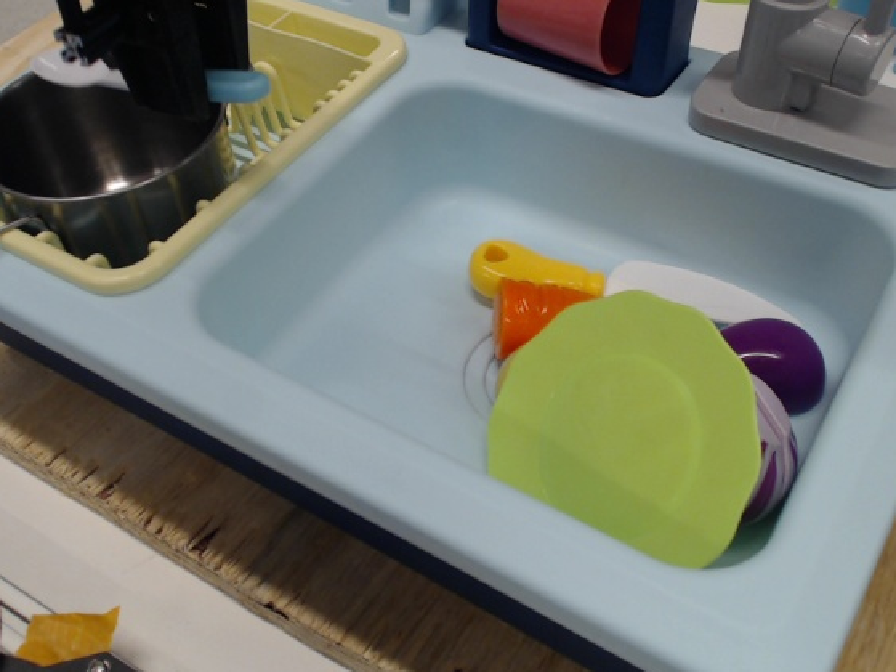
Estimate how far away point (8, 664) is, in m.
0.254
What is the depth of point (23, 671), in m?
0.253
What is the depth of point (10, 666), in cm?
25.4
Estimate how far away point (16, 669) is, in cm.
25.3
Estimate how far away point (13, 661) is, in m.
0.255
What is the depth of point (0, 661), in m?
0.255
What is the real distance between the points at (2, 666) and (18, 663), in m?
0.004
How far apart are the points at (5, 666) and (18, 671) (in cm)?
0.4
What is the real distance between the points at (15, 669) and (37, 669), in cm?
0.6
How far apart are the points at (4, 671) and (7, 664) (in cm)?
0.2
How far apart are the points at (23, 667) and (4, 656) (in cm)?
0.7
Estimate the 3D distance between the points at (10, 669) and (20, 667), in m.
0.002
